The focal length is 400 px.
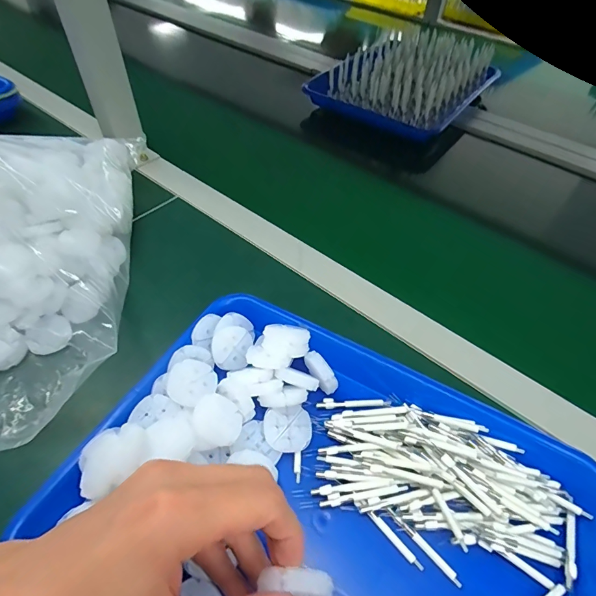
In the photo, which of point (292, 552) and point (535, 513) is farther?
point (535, 513)

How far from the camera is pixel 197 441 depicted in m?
0.253

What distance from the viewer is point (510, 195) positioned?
1406 millimetres

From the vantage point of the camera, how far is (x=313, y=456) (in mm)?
286

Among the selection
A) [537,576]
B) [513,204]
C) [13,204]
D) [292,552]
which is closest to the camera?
[292,552]

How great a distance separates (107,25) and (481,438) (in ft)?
1.792

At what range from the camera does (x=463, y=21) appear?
99.8cm

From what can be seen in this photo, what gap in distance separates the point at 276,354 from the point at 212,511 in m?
0.146

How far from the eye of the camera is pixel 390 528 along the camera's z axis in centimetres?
25.9

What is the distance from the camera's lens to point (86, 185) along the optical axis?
40.0cm

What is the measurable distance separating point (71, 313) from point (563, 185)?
5.084 feet

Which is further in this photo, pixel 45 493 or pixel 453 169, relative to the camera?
pixel 453 169

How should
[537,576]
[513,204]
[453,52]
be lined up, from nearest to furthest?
[537,576], [453,52], [513,204]

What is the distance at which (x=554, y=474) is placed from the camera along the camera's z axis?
0.904 feet

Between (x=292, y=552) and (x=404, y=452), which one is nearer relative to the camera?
(x=292, y=552)

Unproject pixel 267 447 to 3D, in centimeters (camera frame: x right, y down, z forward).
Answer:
(-2.2, 10.6, 28.2)

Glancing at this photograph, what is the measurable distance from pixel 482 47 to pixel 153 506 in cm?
84.0

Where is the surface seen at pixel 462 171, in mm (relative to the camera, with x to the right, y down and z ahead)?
(566, -434, 1360)

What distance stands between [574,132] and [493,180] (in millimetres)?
263

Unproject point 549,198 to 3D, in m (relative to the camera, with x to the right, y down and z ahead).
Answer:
(0.894, -0.354, 1.407)

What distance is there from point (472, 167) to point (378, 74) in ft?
2.867

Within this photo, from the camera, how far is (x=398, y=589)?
243mm

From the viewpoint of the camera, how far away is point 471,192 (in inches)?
55.50
